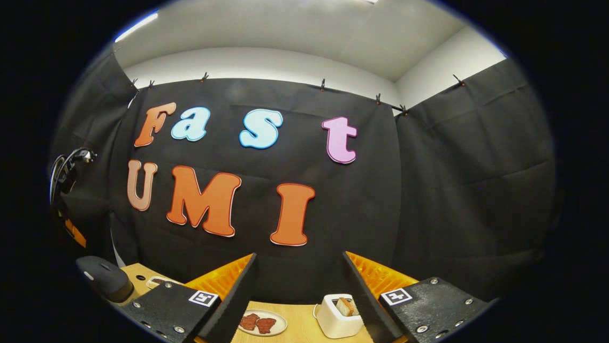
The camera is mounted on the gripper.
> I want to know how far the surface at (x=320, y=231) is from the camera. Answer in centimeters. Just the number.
73.0
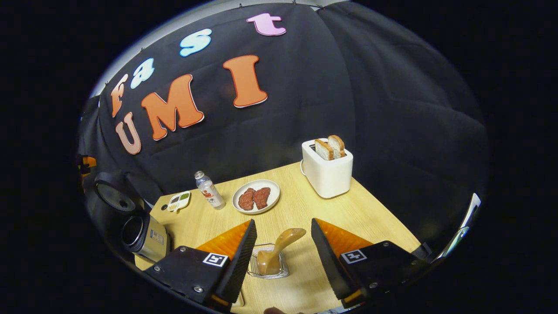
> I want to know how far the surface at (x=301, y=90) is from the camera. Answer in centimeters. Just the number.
61.6
